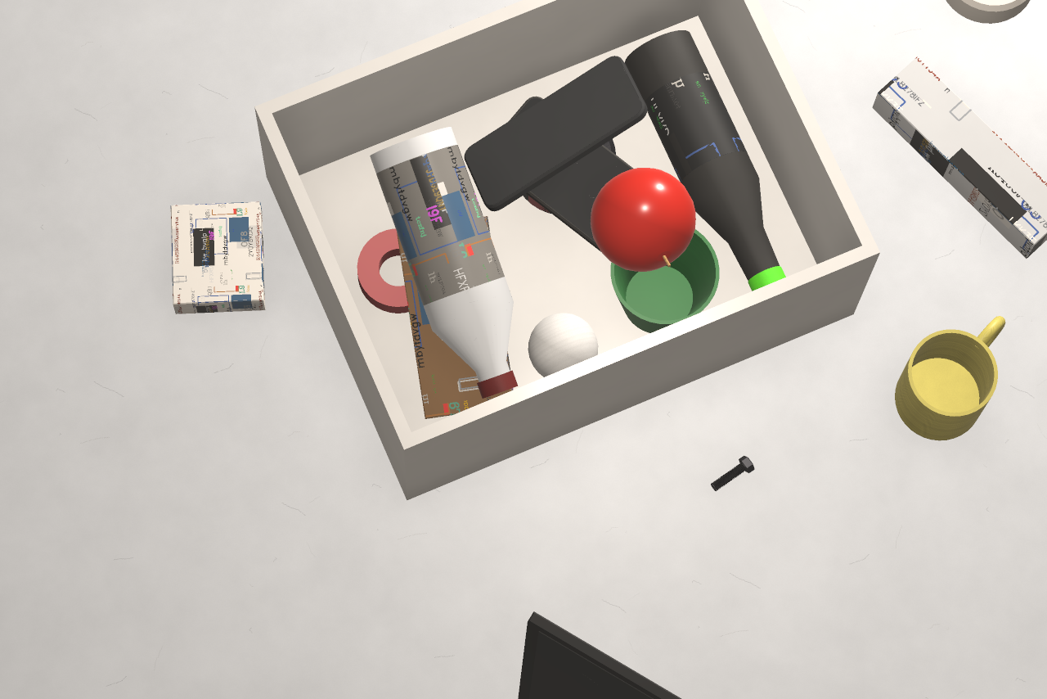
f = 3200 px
- How far away from the viewer does the mug at pixel (948, 381) sit, in meters?
- About 2.63 meters
- Depth of the box at pixel (217, 258) from the viewer, in meters?
- About 2.61 meters
- Pixel (184, 306): more than 2 meters from the lens or not?
- Yep
- Estimate depth: the phone at pixel (554, 133). I need it in meters.
- About 2.54 meters
